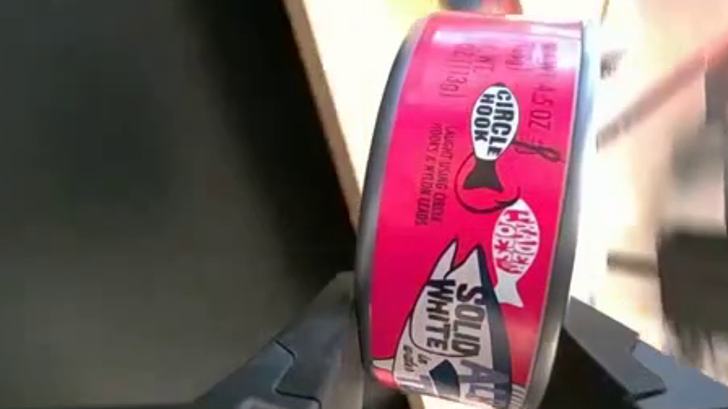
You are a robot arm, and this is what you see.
Of the surface at (262, 270) and the surface at (171, 75), the lower depth value goes to the surface at (171, 75).
Of the surface at (25, 215) and the surface at (634, 377), the lower depth value goes to the surface at (634, 377).
Of the surface at (160, 23) and the surface at (506, 54), the lower depth value goes to the surface at (506, 54).
